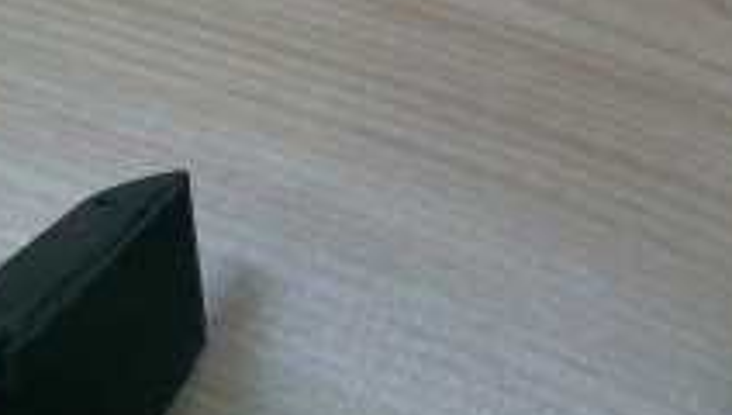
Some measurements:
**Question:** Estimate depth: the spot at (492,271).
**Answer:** 0.103 m.

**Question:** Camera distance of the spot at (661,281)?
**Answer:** 0.099 m.

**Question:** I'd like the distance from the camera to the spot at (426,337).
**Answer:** 0.100 m.

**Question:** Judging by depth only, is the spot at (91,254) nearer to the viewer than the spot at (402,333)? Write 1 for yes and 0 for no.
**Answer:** 1

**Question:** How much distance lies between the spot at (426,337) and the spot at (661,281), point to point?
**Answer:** 0.033 m.

